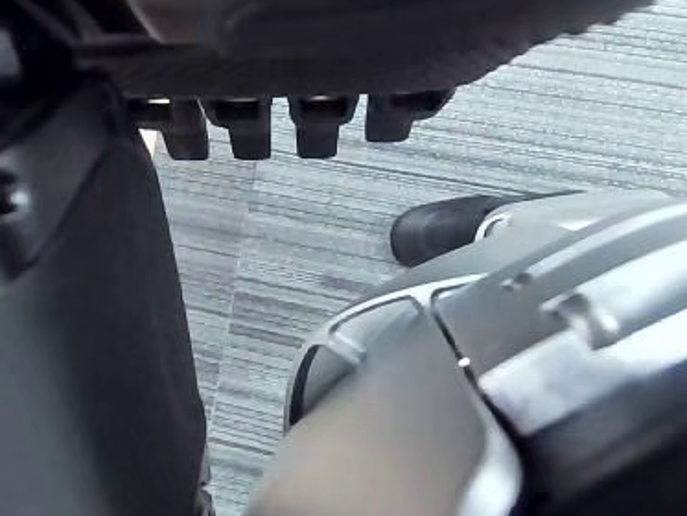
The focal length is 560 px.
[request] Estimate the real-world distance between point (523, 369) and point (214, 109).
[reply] 6.7 centimeters
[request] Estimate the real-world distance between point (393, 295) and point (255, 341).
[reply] 45.7 centimeters
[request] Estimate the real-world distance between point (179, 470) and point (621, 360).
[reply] 5.6 centimeters
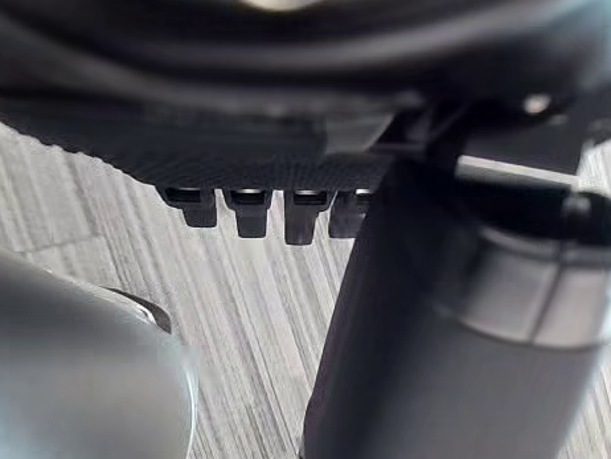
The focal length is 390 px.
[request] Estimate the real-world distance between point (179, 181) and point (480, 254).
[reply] 6.1 centimeters
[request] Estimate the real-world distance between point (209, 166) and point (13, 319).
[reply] 10.0 centimeters
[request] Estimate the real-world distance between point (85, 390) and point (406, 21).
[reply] 13.6 centimeters
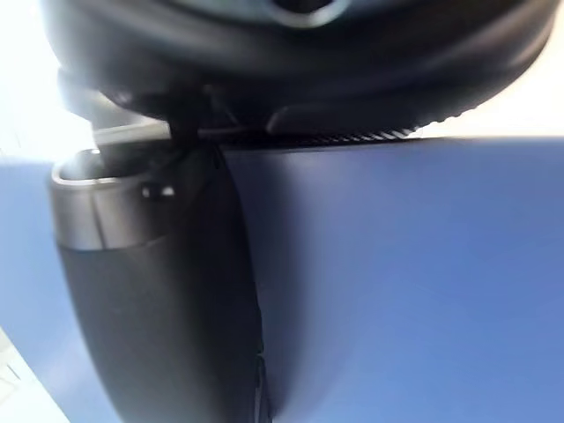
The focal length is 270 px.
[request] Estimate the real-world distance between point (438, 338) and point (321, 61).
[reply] 10.6 centimeters
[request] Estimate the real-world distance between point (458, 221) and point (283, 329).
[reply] 7.7 centimeters
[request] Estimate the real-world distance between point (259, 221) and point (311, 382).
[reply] 8.0 centimeters
